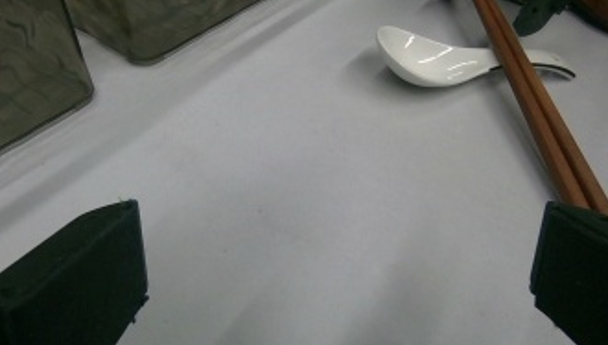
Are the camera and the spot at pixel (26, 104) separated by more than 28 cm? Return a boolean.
false
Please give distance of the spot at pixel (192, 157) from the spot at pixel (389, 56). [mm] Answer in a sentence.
The segment joining the spot at pixel (192, 157) and the spot at pixel (389, 56) has a length of 107 mm.
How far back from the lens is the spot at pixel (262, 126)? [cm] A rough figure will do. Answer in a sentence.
The camera sees the spot at pixel (262, 126) at a depth of 19 cm.
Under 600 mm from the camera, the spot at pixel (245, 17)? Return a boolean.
true
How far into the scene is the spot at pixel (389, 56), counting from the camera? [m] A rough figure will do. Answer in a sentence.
The distance from the camera to the spot at pixel (389, 56) is 0.20 m.
